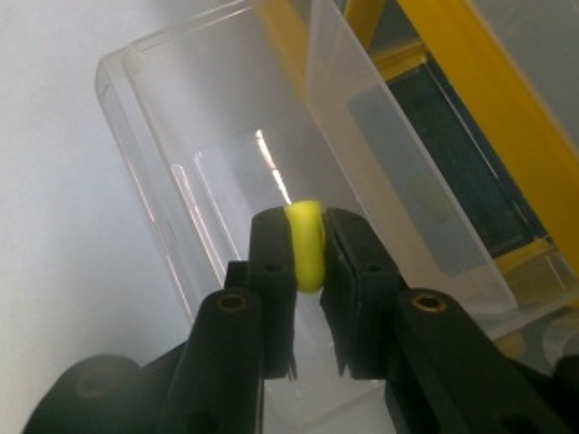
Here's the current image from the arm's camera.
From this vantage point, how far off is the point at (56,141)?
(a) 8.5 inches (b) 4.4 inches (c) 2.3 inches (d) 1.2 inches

a

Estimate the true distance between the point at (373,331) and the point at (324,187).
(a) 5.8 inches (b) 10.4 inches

a

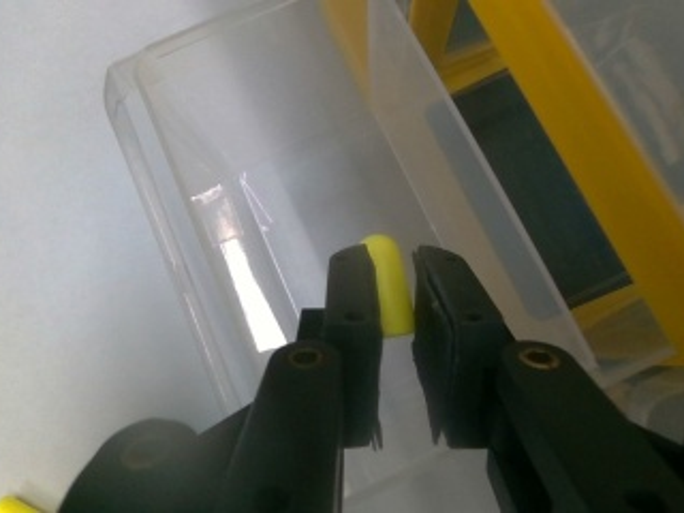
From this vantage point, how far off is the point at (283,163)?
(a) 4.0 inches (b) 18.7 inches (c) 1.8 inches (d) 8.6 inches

d

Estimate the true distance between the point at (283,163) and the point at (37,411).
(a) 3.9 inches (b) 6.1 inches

b

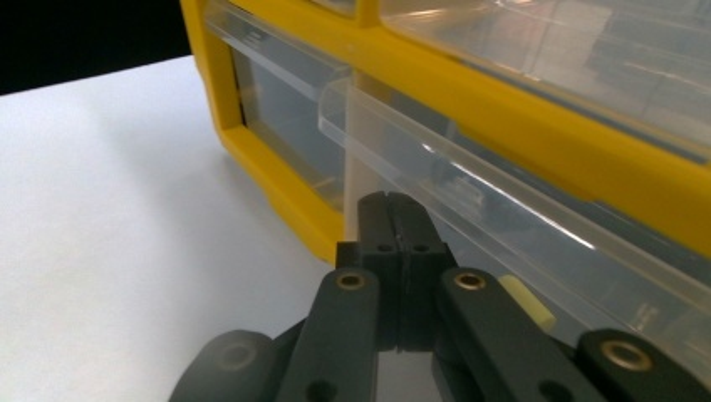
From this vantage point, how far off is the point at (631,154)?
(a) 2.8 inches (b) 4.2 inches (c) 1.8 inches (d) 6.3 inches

a

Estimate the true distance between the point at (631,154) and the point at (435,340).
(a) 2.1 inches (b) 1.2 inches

a

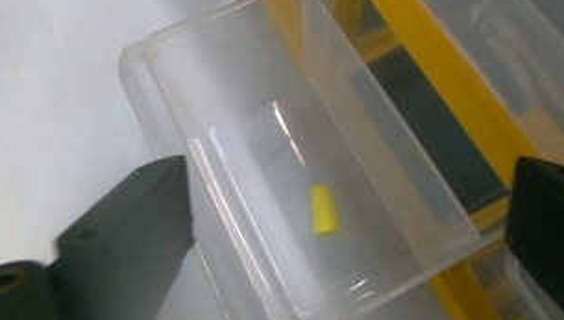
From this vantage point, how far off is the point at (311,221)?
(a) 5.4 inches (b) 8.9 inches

b

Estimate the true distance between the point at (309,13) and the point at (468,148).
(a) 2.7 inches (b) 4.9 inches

b

